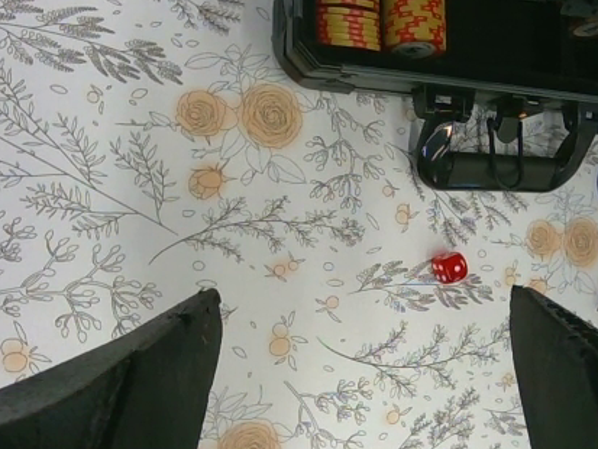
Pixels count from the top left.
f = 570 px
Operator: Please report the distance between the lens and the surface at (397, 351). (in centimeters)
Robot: 37.3 cm
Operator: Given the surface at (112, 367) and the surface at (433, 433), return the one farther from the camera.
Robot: The surface at (433, 433)
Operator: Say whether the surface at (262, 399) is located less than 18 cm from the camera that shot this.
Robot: No
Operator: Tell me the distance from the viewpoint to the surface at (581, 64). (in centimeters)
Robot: 40.5 cm
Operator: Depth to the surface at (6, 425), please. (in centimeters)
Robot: 6.8 cm
